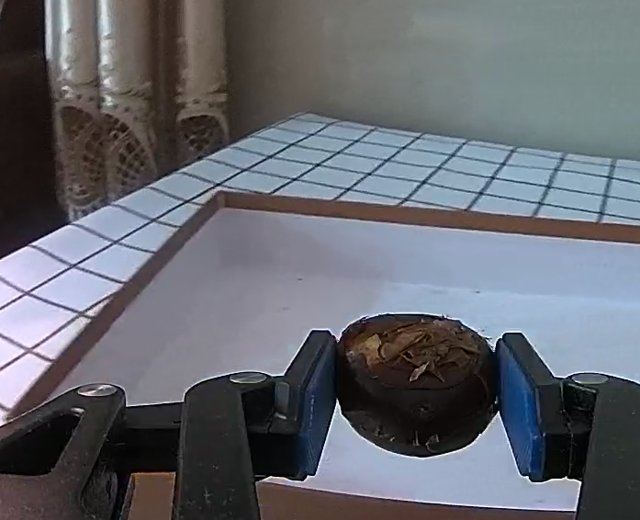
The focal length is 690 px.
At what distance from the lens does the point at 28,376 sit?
11.83 inches

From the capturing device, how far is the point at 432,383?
0.14m

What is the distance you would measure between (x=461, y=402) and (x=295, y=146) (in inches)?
19.86

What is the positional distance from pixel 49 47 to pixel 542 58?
1.736 ft

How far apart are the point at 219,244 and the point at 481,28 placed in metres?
0.39

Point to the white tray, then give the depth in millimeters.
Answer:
(603, 299), 353 millimeters

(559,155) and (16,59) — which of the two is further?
(16,59)

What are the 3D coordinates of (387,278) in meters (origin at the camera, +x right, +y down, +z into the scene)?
(0.037, 0.011, 0.379)

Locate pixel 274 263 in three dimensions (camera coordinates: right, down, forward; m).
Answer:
(-0.026, 0.002, 0.390)

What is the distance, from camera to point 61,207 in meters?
0.79

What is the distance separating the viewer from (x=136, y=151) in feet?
2.29

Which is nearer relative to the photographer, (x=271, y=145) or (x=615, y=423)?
(x=615, y=423)

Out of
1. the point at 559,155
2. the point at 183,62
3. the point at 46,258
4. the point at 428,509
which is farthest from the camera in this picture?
the point at 183,62

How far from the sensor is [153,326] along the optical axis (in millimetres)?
307

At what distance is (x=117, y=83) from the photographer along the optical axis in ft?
2.18

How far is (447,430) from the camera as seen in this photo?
0.14m

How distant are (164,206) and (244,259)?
12.7 centimetres

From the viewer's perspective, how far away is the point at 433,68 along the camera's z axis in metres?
0.67
